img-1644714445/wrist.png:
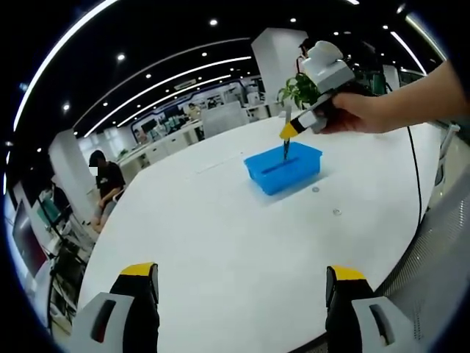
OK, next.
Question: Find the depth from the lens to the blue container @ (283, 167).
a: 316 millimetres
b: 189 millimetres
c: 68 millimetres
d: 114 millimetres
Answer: a

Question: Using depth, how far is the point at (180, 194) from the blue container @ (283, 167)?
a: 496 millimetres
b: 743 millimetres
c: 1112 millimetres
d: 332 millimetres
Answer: d

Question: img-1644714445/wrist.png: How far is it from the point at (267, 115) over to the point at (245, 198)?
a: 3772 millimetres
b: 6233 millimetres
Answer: a

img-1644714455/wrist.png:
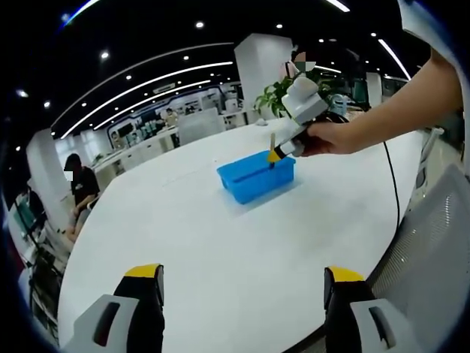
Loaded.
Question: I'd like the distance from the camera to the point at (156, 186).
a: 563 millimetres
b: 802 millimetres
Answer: a

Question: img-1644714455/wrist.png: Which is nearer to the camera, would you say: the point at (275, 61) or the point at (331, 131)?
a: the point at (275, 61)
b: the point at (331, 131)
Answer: b

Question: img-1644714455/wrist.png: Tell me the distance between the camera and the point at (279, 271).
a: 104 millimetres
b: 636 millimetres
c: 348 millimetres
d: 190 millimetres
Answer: d

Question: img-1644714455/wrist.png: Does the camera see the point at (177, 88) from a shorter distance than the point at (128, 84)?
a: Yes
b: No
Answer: b

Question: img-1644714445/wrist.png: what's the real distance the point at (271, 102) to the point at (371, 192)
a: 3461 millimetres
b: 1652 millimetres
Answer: a

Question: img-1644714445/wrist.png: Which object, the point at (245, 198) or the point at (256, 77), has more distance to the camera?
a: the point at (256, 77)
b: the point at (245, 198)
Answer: a

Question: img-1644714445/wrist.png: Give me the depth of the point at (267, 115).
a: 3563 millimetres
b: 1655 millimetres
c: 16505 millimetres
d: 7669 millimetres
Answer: a

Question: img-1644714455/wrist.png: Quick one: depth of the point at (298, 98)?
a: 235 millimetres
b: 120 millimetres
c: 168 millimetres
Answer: a

